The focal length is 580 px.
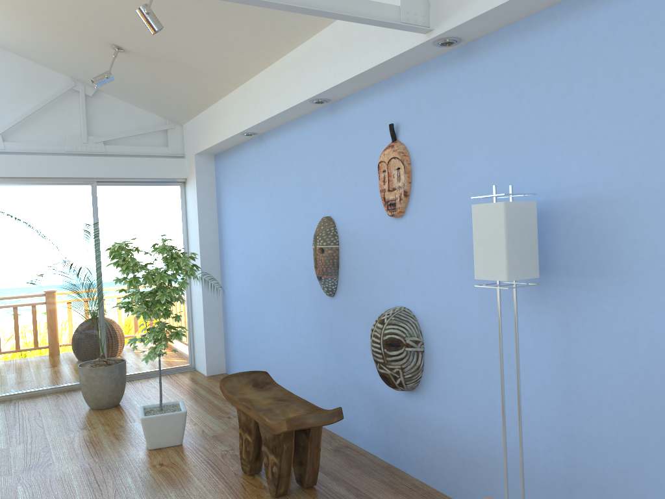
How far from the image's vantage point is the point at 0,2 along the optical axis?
4230 mm

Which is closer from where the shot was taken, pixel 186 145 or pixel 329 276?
pixel 329 276

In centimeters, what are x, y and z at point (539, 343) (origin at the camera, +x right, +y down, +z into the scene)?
(85, 39, 237)

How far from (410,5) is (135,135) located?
3.99m

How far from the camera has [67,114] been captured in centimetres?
547

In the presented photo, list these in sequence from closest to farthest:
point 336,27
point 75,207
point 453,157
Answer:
point 453,157
point 336,27
point 75,207

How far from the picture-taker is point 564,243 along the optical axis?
7.35 ft

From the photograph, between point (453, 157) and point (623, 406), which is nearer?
point (623, 406)

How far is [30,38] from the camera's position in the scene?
4.77 meters

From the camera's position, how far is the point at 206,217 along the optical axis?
573cm

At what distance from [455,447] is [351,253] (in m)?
1.32

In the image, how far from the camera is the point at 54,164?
532 cm

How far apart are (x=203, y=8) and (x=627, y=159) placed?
103 inches

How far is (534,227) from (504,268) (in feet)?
0.71

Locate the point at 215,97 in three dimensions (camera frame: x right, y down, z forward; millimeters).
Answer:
(-1003, -1297, 4925)

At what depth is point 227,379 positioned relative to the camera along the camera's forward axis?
3.58 m

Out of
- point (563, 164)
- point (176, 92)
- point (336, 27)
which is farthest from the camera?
point (176, 92)

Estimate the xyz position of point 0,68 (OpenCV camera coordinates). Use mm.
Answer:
(-2996, -1631, 5195)

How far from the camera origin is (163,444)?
3796 millimetres

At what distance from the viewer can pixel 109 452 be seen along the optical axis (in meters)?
3.77

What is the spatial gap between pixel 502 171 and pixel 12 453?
11.8ft

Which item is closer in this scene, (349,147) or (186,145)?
(349,147)

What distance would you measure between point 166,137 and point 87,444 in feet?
10.4
